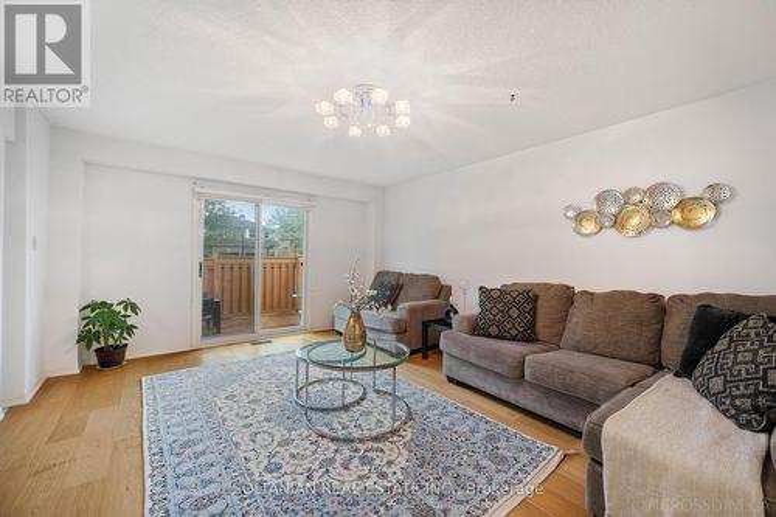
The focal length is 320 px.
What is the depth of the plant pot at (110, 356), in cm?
320.3
